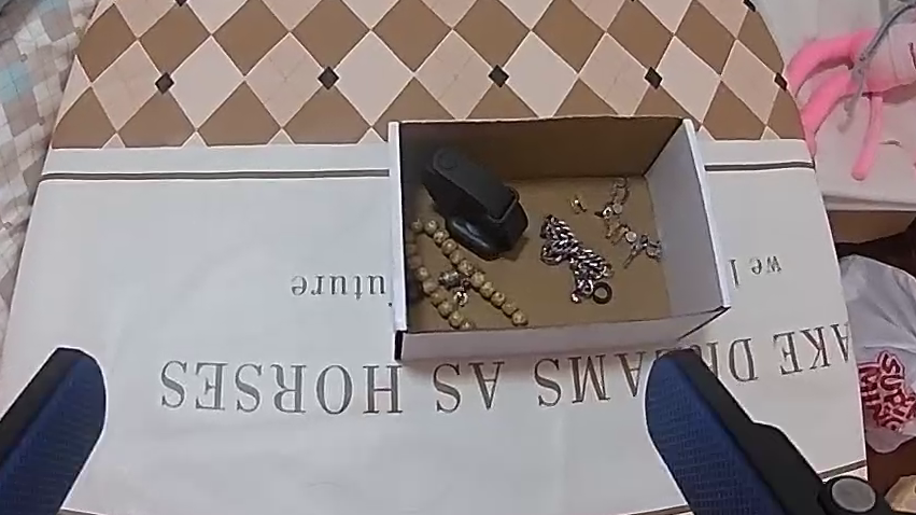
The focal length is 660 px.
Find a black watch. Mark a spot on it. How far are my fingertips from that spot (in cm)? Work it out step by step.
Where the fingertips would meet: pixel (370, 334), depth ≈ 13.1 cm
Black watch: pixel (474, 206), depth ≈ 37.3 cm
Ahead = object depth − fingertip depth = 37.3 − 13.1 = 24.2 cm
Right of the fingertips ≈ 5.8 cm
Down from the fingertips ≈ -0.9 cm
Distance = √(ahead² + right² + down²) = √(24.2² + 5.8² + (-0.9)²) = 24.9 cm
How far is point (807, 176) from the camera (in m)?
0.423
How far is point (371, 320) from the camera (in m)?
0.386
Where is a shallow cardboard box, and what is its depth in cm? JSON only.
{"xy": [702, 217], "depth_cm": 34.2}
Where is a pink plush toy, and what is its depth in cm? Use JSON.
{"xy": [893, 66], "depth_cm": 70.3}
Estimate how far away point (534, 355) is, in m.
0.373
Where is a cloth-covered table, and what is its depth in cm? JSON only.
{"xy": [257, 464], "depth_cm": 34.5}
